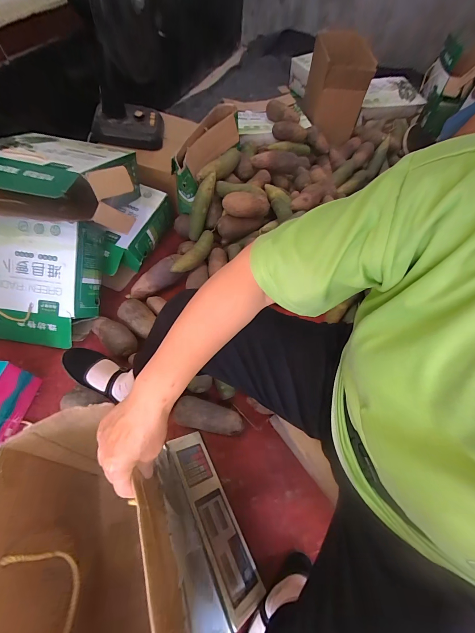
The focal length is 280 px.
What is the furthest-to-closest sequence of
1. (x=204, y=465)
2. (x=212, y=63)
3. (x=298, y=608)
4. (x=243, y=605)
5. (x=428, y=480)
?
(x=212, y=63), (x=204, y=465), (x=243, y=605), (x=298, y=608), (x=428, y=480)

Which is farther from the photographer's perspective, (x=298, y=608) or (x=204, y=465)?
(x=204, y=465)

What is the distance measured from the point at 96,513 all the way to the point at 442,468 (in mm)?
533

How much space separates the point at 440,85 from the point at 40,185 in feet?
6.042

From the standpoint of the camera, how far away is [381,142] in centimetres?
126.6

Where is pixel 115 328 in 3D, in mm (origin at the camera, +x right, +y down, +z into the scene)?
(-336, 33, 764)

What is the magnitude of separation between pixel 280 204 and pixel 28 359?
2.890ft

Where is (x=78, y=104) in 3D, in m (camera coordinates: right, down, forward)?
(-0.606, -0.808, 1.060)

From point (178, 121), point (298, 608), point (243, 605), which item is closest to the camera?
point (298, 608)

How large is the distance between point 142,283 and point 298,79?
168.4 cm

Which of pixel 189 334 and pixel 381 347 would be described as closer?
pixel 381 347

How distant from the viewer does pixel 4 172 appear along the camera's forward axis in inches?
25.60

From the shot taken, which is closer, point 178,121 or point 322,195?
point 322,195

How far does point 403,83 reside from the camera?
1534 millimetres

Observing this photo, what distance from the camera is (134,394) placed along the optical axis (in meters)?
0.306

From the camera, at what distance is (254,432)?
72.5cm

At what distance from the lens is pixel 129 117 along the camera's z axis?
1.034m

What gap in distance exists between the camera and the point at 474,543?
212 mm

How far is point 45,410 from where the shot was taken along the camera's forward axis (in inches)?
28.84

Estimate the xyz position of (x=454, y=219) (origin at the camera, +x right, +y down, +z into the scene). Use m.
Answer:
(0.142, -0.063, 0.182)

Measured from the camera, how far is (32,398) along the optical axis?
717 mm

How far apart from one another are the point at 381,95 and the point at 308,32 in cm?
94.2

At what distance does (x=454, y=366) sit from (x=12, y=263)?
0.948 metres
